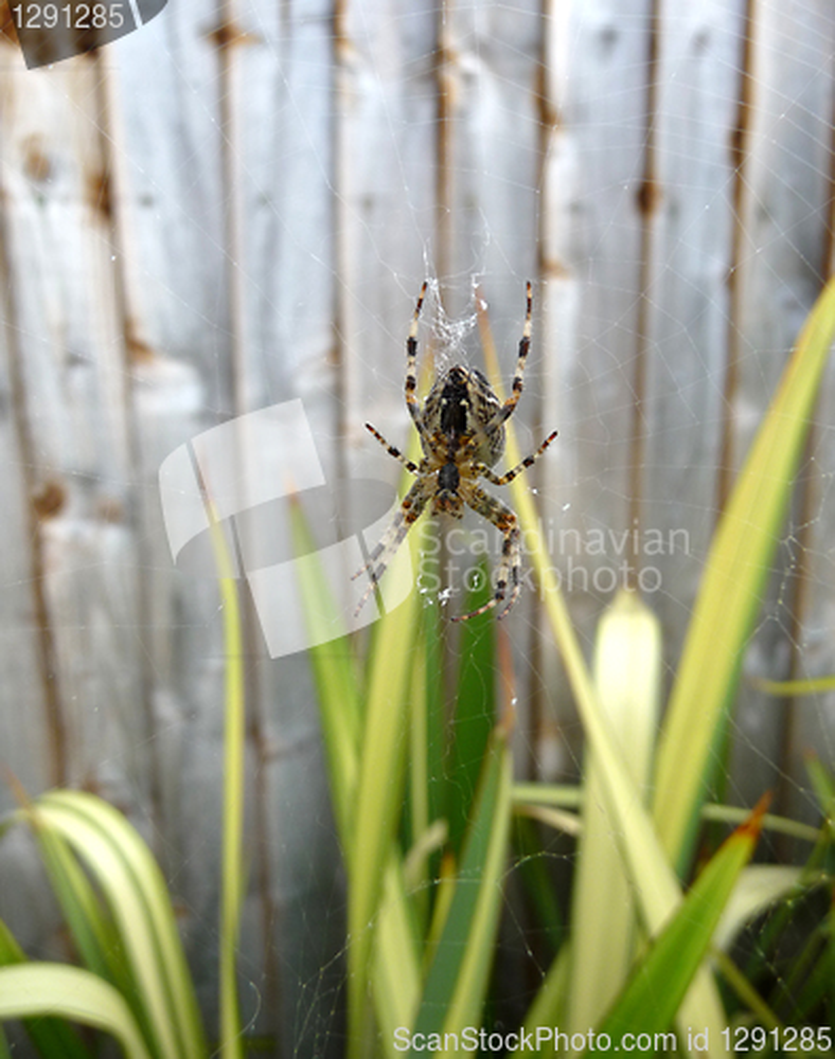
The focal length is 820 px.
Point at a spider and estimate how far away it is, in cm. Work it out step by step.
Position in the image: (456, 462)
Edges: (452, 619), (528, 284)
Size in the image = sqrt((528 - 452)^2 + (619 - 284)^2) = 344 px
Real size: about 3.9 cm
Depth = focal length * real size / size in the image = 820 * 3.9 / 344 = 9.3 cm
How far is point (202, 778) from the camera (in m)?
0.092
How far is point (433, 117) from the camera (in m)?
0.084
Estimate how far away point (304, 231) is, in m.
0.086
